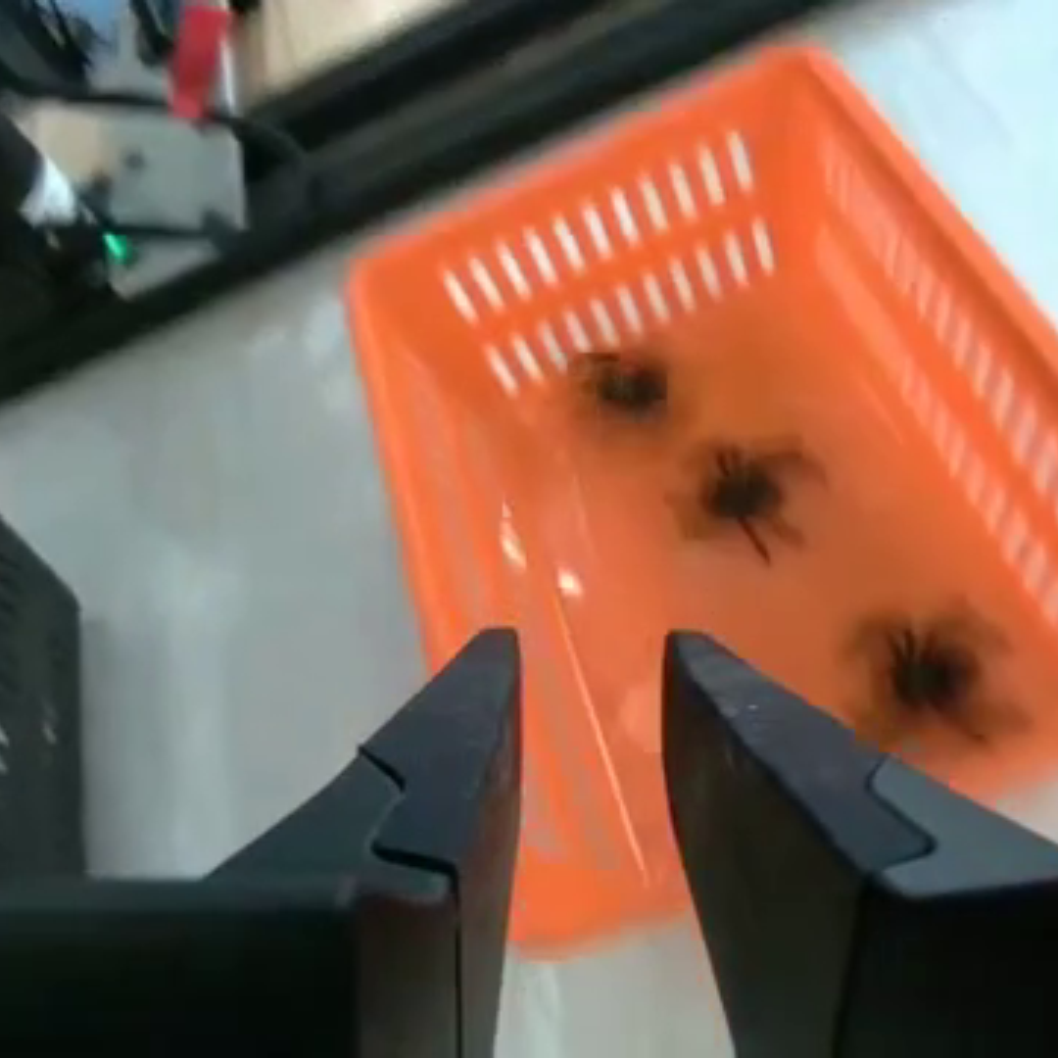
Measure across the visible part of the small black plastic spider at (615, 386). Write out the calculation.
Actual span: about 2.2 cm
Opposite edges: (583, 386), (668, 386)
Apparent span = 668 - 583 = 85 px
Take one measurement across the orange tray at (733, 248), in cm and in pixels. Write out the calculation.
Actual span: about 13.8 cm
Opposite edges: (650, 106), (883, 737)
Apparent span = sqrt((883 - 650)^2 + (737 - 106)^2) = 673 px
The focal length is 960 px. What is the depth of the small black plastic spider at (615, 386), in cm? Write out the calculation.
Depth = focal length * actual span / apparent span = 960 * 2.2 / 85 = 24.8 cm
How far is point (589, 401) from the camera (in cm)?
24.1
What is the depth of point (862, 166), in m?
0.189
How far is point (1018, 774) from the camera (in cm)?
12.4
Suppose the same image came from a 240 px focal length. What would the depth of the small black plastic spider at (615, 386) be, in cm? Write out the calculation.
Depth = focal length * actual span / apparent span = 240 * 2.2 / 85 = 6.2 cm
